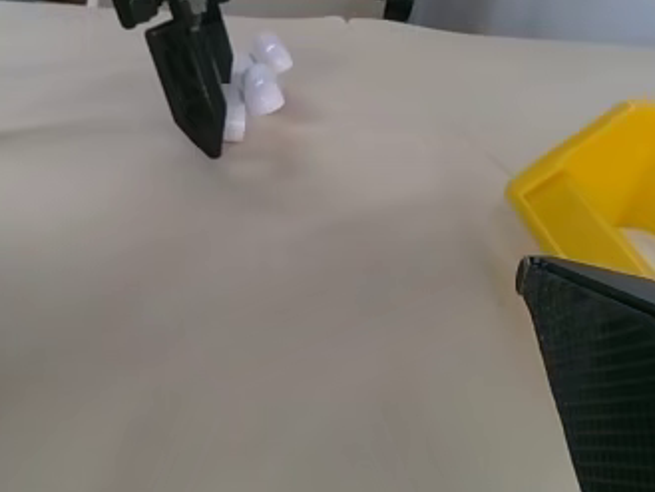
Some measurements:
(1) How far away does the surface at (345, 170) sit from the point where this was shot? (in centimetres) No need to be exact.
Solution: It's roughly 44 cm from the lens.
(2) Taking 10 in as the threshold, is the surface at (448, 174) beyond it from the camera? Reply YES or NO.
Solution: YES
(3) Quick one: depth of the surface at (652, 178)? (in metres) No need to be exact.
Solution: Estimated at 0.41 m.
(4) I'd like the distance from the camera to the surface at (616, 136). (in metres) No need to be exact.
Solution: Maybe 0.39 m.
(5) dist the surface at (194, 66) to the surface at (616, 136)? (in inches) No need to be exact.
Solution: They're about 8 in apart.
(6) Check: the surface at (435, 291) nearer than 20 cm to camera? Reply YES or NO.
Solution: NO
